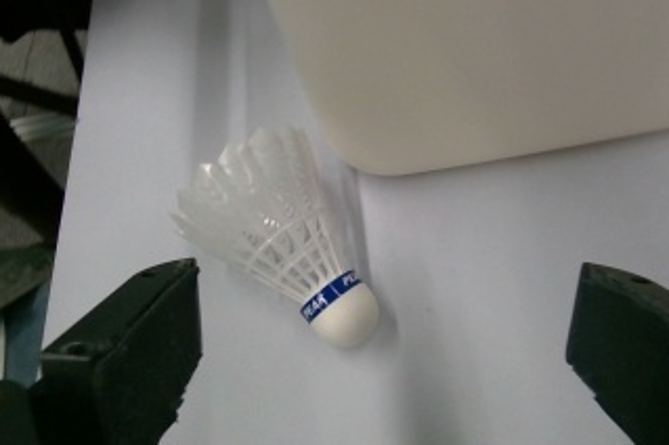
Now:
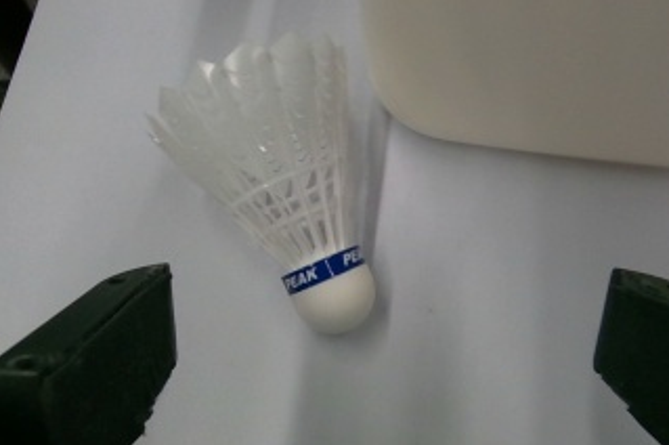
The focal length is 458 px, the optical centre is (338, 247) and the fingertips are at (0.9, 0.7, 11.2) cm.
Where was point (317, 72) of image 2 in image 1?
[286, 149]
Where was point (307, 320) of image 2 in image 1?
[327, 340]
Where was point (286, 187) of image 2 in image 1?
[285, 238]
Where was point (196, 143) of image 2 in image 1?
[212, 222]
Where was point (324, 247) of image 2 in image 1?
[326, 276]
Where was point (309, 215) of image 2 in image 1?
[307, 254]
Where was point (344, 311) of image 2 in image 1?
[356, 324]
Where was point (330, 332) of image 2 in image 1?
[348, 346]
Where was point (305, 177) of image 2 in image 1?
[297, 226]
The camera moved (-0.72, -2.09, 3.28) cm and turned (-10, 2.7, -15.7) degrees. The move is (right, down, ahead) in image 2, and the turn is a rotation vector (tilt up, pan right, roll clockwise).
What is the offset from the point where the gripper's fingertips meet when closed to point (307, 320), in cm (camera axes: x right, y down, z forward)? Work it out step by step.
In image 1: (327, 340)
Lens distortion: small
Corrected for the turn = (327, 340) rotated by (10, -2.7, 15.7) degrees = (292, 251)
Parallax in y = 251 − 320 = -69 px
Pixels from centre = 251 − 247 = 4 px
Depth = (focal length × move down − pixels from centre × move ahead) ÷ parallax = (458 × (-2.09) − 4 × 3.28) ÷ (-69) = (-957.22 − 13.12) ÷ (-69) = -970.34 ÷ (-69) = 14.1 cm
Right of the camera = (x − centre x) × depth ÷ focal length = (307 − 338) × 14.1 ÷ 458 = -1.0 cm
Down from the camera = (y − centre y) × depth ÷ focal length = (320 − 247) × 14.1 ÷ 458 = 2.2 cm
Offset = (right, down, depth) − fingertips = (-1.0, 2.2, 14.1) − (0.9, 0.7, 11.2) = (-1.9, 1.5, 2.9) cm
Between the fingers? no
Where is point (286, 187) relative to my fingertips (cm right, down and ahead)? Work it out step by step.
In image 1: (285, 238)
Lens distortion: small
Corrected for the turn = (285, 238) rotated by (10, -2.7, 15.7) degrees = (277, 140)
Parallax in y = 140 − 187 = -47 px
Pixels from centre = 140 − 247 = -107 px
Depth = (focal length × move down − pixels from centre × move ahead) ÷ parallax = (458 × (-2.09) − (-107) × 3.28) ÷ (-47) = (-957.22 − (-350.96)) ÷ (-47) = -606.26 ÷ (-47) = 12.9 cm
Right of the camera = (x − centre x) × depth ÷ focal length = (286 − 338) × 12.9 ÷ 458 = -1.5 cm
Down from the camera = (y − centre y) × depth ÷ focal length = (187 − 247) × 12.9 ÷ 458 = -1.7 cm
Offset = (right, down, depth) − fingertips = (-1.5, -1.7, 12.9) − (0.9, 0.7, 11.2) = (-2.4, -2.4, 1.7) cm
Between the fingers? no
